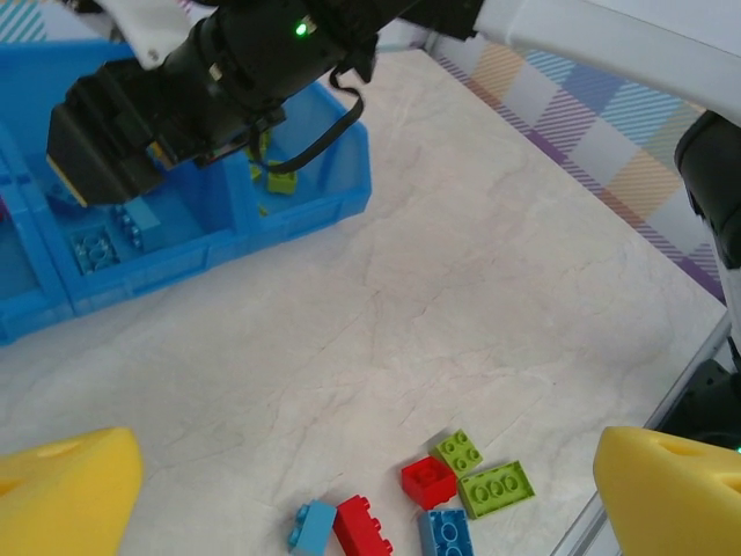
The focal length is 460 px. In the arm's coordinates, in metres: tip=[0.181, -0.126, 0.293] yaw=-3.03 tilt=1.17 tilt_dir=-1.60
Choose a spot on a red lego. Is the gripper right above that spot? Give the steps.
Red lego: pixel (428, 480)
Where the gripper would land: below the image
Error right in the image ≈ 0.129 m
Error up in the image ≈ 0.072 m
Image right, in the arm's axes = (cos(yaw), sin(yaw)) = (cos(-3.03), sin(-3.03)) = (-0.994, -0.111)
Image up, in the arm's axes = (-sin(yaw), cos(yaw)) = (0.111, -0.994)
Move = error right × image right + error up × image up = 0.129 × (-0.994, -0.111) + 0.072 × (0.111, -0.994) = (-0.120, -0.086) m
Goal = tip + move = (0.181, -0.126) + (-0.120, -0.086) = (0.061, -0.212) m
Length of the move = √((-0.120)² + (-0.086)²) = 0.148 m
Lined up (within 0.02 m)? 0.148 ≥ 0.02, so no
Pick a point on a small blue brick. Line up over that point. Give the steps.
Small blue brick: pixel (315, 518)
Where the gripper would land: below the image
Error right in the image ≈ 0.040 m
Error up in the image ≈ 0.040 m
Image right, in the arm's axes = (cos(yaw), sin(yaw)) = (cos(-3.03), sin(-3.03)) = (-0.994, -0.111)
Image up, in the arm's axes = (-sin(yaw), cos(yaw)) = (0.111, -0.994)
Move = error right × image right + error up × image up = 0.040 × (-0.994, -0.111) + 0.040 × (0.111, -0.994) = (-0.035, -0.044) m
Goal = tip + move = (0.181, -0.126) + (-0.035, -0.044) = (0.146, -0.170) m
Length of the move = √((-0.035)² + (-0.044)²) = 0.056 m
Lined up to begin with (within 0.02 m)? 0.056 ≥ 0.02, so no
